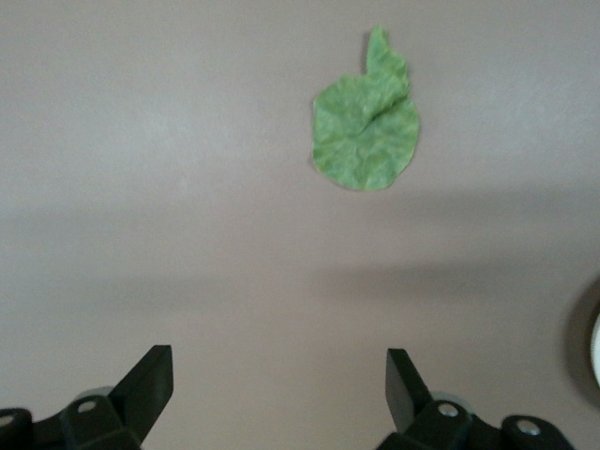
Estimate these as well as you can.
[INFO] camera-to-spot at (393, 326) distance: 395 millimetres
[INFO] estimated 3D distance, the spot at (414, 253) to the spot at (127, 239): 309 millimetres
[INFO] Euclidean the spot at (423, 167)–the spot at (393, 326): 173 millimetres
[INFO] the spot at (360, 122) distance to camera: 351 millimetres
